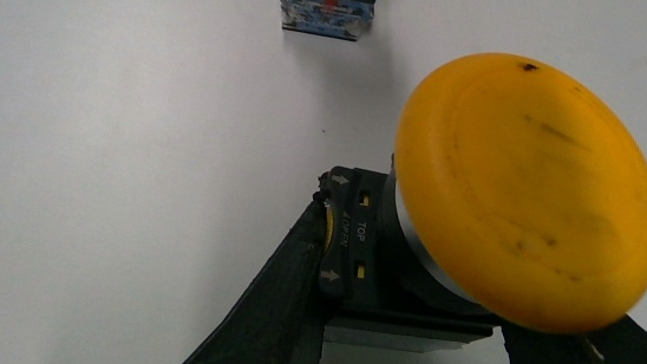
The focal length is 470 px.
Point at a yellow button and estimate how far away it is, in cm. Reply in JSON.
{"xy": [527, 183], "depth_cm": 5.9}
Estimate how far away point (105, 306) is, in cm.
12.6
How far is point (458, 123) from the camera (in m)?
0.062
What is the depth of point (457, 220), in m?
0.056
